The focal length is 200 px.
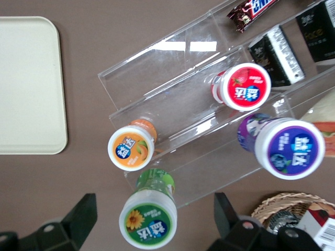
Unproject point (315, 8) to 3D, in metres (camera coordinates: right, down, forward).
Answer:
(0.181, -0.146, 0.248)

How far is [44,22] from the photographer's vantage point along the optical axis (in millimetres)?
380

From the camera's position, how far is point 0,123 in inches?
16.22

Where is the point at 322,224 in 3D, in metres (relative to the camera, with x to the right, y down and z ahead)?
(0.230, 0.149, 0.300)

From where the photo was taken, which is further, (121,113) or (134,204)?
(121,113)

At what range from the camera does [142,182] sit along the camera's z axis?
0.766ft

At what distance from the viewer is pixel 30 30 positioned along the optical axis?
0.384 m

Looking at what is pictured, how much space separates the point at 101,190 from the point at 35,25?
0.353m

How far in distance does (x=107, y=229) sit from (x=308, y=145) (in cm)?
43.2

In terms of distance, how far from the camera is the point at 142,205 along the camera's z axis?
18.7cm

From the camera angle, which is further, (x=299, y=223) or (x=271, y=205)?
(x=271, y=205)

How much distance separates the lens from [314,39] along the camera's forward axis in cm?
27.3

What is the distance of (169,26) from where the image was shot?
37.8 cm

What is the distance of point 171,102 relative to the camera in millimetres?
397

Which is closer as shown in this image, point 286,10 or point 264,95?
point 264,95

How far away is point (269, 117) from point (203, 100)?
17.2cm

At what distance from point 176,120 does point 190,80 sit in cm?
8.2
